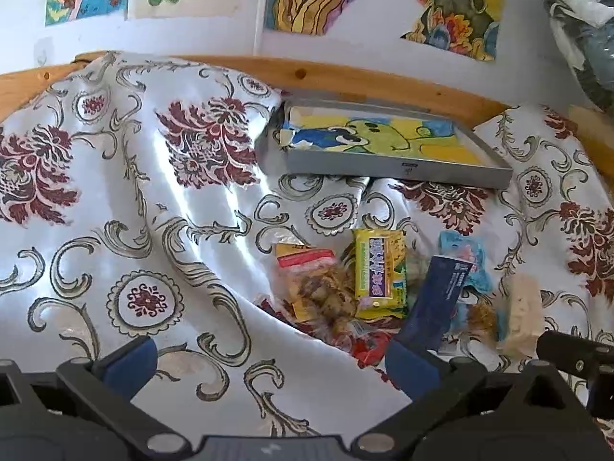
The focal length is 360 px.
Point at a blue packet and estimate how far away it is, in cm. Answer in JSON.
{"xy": [457, 246], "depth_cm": 39.6}
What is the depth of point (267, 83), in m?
0.644
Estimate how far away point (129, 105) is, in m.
0.407
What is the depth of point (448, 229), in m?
0.422
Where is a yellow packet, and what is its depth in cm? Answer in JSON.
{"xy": [379, 251], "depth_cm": 35.8}
